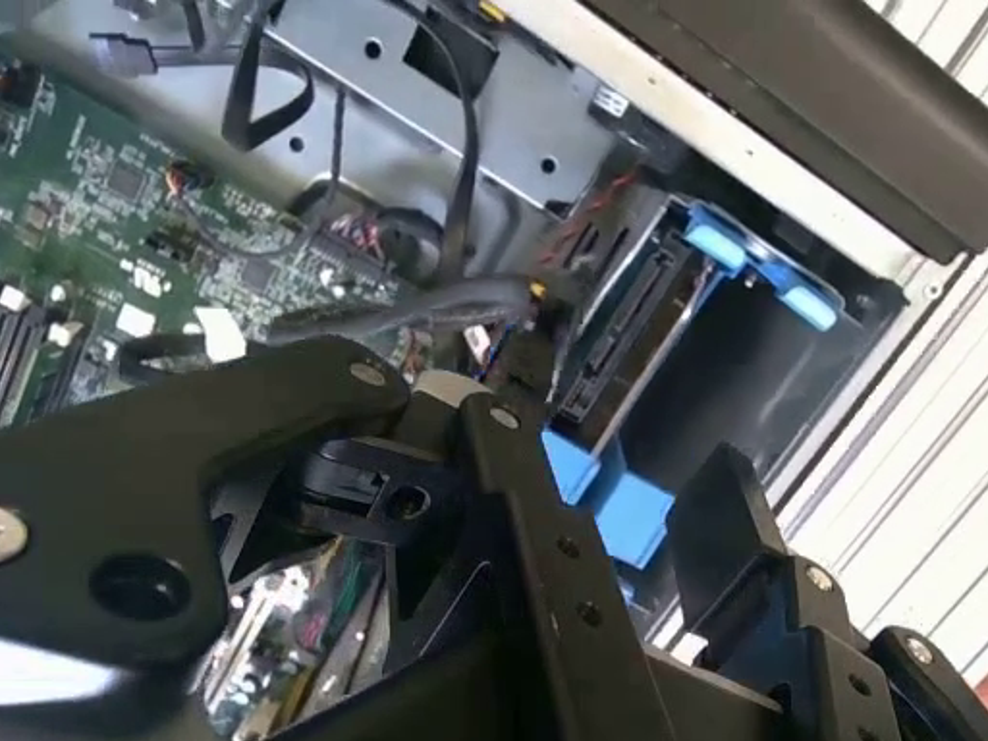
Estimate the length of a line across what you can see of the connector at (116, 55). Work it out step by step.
Actual size ≈ 2.1 cm
Opposite edges: (93, 55), (153, 55)
Size in the image = 153 - 93 = 60 px
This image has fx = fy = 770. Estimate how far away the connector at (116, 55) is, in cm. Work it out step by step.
Distance = focal length × actual size / size in the image = 770 × 2.1 / 60 = 26.9 cm
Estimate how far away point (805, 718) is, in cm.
8.9
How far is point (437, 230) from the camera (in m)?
0.319
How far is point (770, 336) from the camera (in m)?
0.272
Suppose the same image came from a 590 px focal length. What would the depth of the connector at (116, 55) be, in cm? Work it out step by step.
Distance = focal length × actual size / size in the image = 590 × 2.1 / 60 = 20.6 cm
